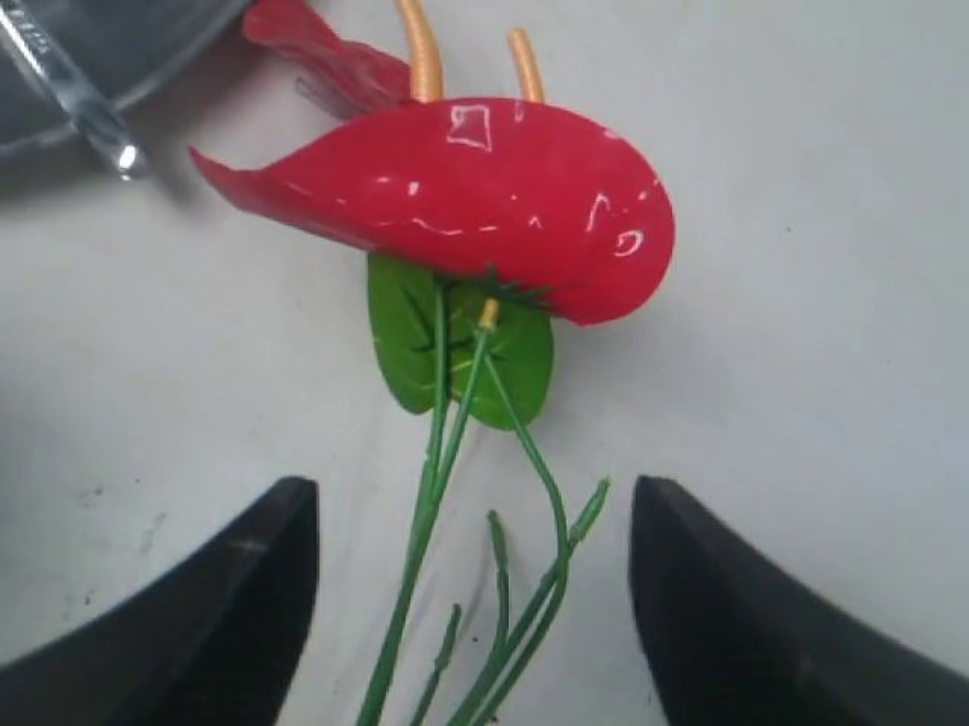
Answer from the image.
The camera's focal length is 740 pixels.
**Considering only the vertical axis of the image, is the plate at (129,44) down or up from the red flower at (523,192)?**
up

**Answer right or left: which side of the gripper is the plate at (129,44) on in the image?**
left

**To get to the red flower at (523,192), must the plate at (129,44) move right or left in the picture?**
right

